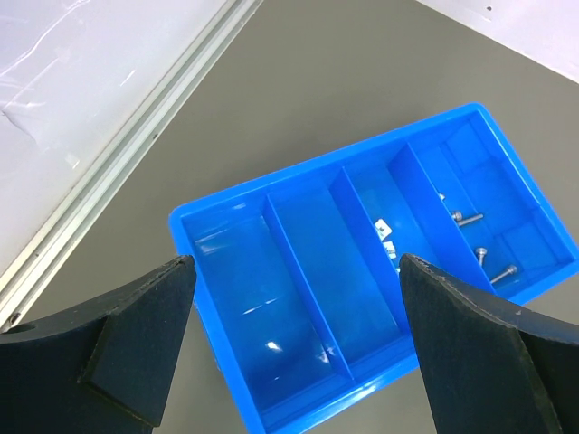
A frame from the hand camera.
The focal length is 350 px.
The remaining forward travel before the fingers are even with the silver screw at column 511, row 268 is 0.135 meters.
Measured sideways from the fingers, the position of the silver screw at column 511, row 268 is 0.248 meters to the right.
